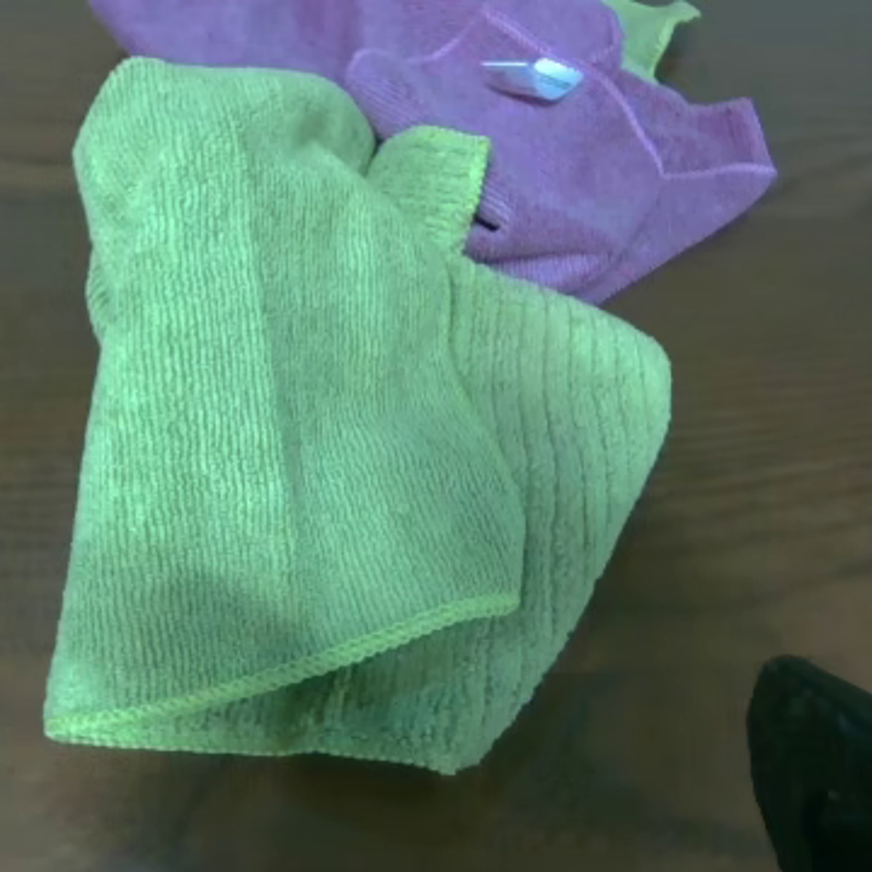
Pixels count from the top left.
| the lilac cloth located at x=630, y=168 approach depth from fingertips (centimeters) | 23 |
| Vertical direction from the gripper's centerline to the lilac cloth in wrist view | up |
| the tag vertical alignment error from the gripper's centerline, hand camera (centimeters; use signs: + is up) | 7 |
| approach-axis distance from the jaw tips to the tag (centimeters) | 24 |
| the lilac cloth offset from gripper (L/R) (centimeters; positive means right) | 10 |
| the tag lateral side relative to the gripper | right |
